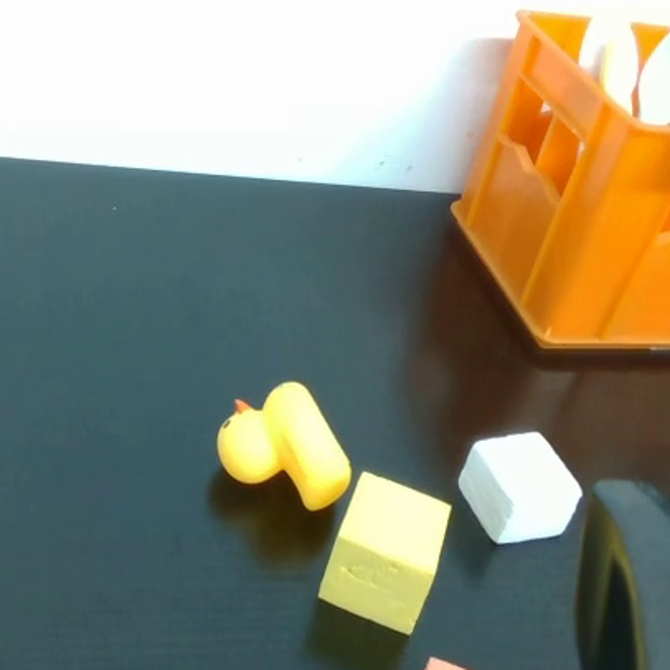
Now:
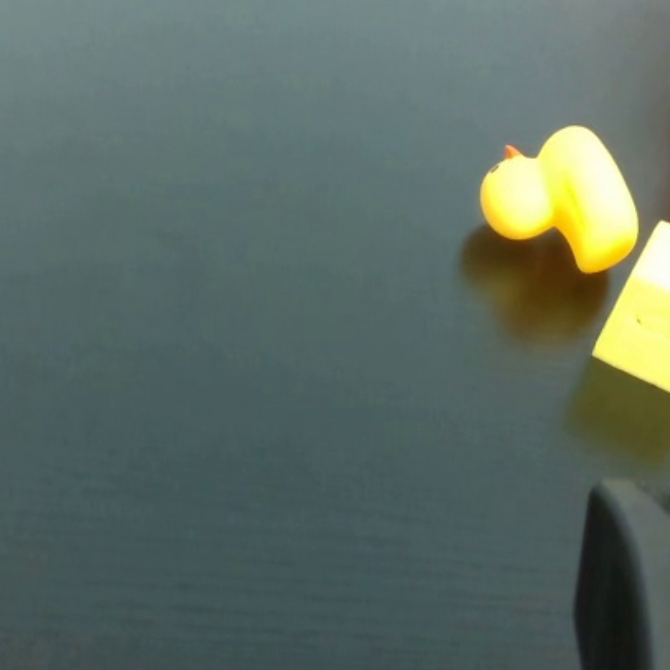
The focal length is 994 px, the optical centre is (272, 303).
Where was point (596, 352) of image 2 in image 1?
[321, 594]
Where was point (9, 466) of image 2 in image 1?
out of view
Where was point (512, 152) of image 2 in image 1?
[241, 406]
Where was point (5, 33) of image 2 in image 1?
out of view
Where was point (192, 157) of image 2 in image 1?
out of view
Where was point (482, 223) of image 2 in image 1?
[222, 467]
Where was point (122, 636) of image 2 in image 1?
out of view
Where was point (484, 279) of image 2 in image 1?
[224, 529]
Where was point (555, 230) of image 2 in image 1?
[283, 472]
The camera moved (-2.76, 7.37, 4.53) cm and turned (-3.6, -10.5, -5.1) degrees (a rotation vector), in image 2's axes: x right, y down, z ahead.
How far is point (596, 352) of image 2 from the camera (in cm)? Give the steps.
Same point in image 1: (321, 594)
Lens distortion: small
Corrected for the turn = (321, 594) rotated by (3.6, 10.5, 5.1) degrees = (481, 545)
Parallax in y = 545 - 352 = 193 px
Pixels from centre = 545 - 303 = 242 px
Depth = (focal length * move down - pixels from centre * move ahead) / parallax = (994 * 7.37 - 242 * 4.53) / 193 = (7325.78 - 1096.26) / 193 = 6229.52 / 193 = 32.3 cm
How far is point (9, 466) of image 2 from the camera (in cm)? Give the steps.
Same point in image 1: out of view, so can't triangulate
Depth by eye ≈ 26.3 cm
